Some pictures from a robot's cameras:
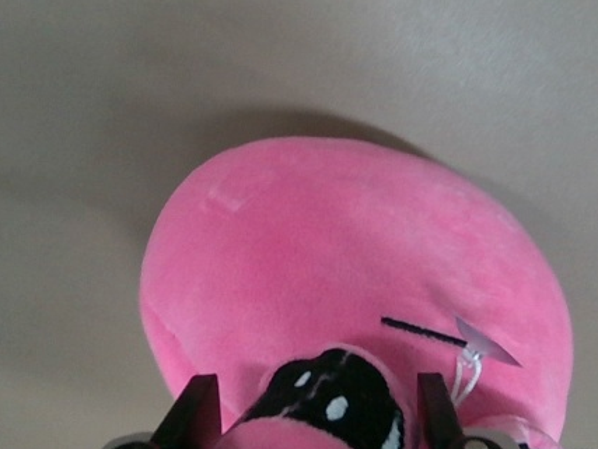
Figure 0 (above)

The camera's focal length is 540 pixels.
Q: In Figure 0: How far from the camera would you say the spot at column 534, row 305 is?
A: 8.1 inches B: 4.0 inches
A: A
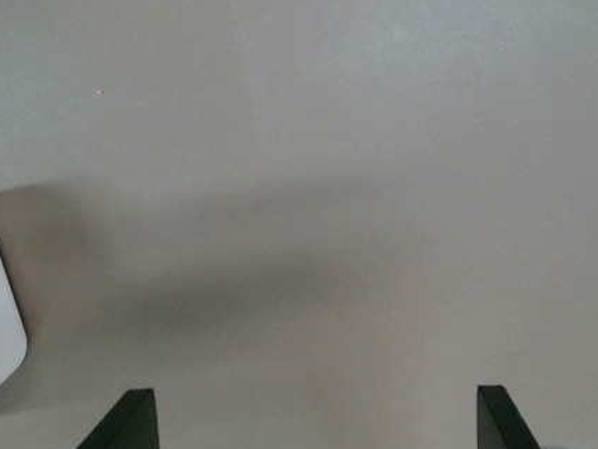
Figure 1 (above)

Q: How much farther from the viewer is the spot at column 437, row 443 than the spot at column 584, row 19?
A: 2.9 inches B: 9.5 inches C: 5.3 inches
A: C
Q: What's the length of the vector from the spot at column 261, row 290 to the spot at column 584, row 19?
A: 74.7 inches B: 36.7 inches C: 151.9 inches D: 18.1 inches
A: D
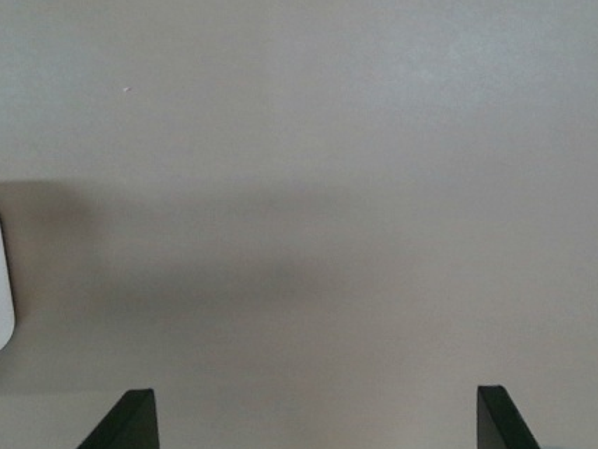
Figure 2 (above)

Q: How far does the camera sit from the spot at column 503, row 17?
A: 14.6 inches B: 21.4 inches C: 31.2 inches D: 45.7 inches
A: B
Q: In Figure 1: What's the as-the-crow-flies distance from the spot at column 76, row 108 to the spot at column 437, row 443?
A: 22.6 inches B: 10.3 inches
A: A
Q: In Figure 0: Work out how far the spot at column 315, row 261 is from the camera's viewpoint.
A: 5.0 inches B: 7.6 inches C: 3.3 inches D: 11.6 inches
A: B
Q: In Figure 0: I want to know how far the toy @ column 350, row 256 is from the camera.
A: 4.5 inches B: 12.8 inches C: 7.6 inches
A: C
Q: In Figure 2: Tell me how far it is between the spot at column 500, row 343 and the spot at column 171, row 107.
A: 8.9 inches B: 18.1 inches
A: B
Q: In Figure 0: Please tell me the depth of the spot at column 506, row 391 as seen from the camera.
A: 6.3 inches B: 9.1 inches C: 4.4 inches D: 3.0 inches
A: A
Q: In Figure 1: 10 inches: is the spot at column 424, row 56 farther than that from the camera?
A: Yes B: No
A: A
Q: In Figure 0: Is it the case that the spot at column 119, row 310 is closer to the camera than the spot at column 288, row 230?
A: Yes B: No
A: B
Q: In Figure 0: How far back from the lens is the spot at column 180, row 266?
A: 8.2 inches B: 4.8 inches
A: A
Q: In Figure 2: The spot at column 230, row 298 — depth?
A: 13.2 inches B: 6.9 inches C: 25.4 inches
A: C
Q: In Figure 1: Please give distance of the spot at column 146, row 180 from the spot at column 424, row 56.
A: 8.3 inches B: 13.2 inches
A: B
